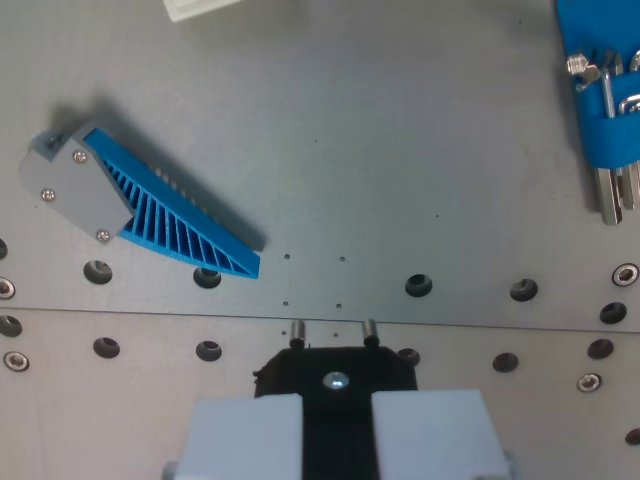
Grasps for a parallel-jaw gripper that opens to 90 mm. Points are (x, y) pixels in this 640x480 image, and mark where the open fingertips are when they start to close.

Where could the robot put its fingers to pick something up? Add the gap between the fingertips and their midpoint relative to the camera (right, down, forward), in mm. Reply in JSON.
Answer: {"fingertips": [[118, 242], [183, 173]], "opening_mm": 63, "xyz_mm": [-104, -22, 366]}

